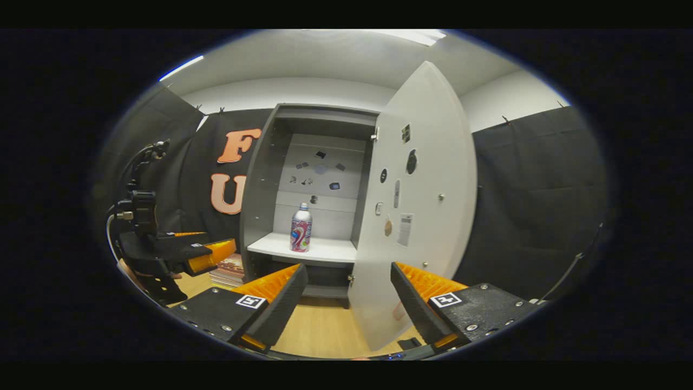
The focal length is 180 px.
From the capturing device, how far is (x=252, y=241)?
0.50 metres

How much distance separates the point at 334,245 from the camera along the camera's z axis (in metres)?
0.65

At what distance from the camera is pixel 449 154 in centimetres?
15.4

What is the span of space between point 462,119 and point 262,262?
0.79 meters

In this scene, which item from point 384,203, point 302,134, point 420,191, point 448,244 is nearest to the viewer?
point 448,244

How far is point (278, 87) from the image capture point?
1.26 metres

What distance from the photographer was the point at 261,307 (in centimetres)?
6.6

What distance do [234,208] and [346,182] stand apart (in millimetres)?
673

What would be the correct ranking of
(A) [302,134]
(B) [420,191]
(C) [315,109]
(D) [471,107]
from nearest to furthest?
(B) [420,191] → (C) [315,109] → (A) [302,134] → (D) [471,107]

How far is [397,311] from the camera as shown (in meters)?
0.19

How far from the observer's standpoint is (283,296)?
87 mm

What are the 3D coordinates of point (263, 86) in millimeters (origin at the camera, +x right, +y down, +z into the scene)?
(-825, -1251, 1197)

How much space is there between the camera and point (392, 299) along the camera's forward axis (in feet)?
0.71

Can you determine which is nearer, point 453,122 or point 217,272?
point 453,122

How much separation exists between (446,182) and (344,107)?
56.1 centimetres

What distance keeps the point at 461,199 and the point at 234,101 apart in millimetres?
1819

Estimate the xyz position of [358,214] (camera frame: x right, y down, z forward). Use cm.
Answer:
(4.4, 7.1, 70.1)

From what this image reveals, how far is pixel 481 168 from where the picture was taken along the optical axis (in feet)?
2.77

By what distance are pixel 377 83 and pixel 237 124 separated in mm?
1697

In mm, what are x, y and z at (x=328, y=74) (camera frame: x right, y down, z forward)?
(-212, -1575, 1435)

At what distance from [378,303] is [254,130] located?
1122mm

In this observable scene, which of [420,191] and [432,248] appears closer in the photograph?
[432,248]

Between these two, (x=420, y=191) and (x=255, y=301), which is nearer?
(x=255, y=301)
